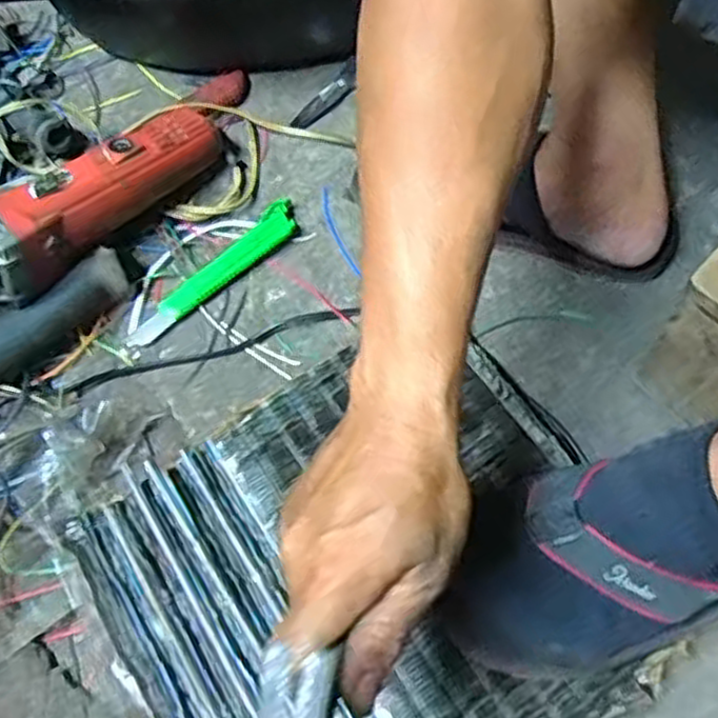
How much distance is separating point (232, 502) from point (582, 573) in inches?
8.76

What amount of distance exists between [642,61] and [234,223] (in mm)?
345

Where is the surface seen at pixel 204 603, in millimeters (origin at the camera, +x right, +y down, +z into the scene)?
(-96, 147, 530)

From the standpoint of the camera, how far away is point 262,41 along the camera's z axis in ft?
2.25

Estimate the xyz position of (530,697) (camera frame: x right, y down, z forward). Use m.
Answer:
(0.099, 0.192, 0.512)

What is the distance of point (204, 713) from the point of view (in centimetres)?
50.6

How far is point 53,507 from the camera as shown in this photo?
0.56 meters

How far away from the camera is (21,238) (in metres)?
0.54

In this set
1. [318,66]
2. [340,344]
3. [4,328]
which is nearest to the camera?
[4,328]

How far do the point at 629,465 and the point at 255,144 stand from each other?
410mm

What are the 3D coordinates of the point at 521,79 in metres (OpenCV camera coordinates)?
(0.077, -0.133, 0.368)

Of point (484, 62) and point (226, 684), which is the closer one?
point (484, 62)

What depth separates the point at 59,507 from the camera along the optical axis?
0.57 meters

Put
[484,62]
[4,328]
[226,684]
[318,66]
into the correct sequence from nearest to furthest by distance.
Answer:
[484,62], [226,684], [4,328], [318,66]

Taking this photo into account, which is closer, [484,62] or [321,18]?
[484,62]

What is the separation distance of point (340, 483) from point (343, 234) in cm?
33.7

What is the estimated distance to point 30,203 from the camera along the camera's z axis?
55.4 centimetres

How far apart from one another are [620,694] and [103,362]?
41.0cm

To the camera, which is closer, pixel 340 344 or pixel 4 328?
pixel 4 328

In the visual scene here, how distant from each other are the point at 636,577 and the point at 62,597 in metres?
0.35

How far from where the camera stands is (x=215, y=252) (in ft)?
2.17

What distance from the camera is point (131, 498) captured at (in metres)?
0.55

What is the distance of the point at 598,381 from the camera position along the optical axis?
0.63 m
